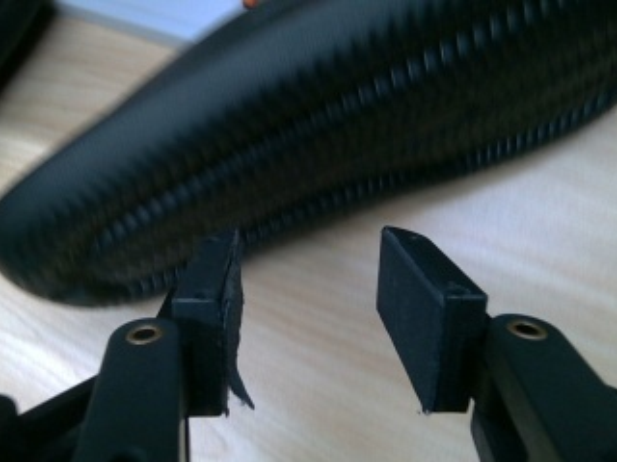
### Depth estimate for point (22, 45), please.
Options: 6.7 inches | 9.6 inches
9.6 inches

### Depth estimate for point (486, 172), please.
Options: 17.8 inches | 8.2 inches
8.2 inches

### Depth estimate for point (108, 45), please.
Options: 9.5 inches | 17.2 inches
9.5 inches

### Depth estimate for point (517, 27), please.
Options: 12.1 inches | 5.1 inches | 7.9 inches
5.1 inches

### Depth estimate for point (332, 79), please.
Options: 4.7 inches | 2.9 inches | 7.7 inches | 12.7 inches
4.7 inches

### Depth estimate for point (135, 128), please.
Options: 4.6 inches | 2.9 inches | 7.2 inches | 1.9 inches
4.6 inches

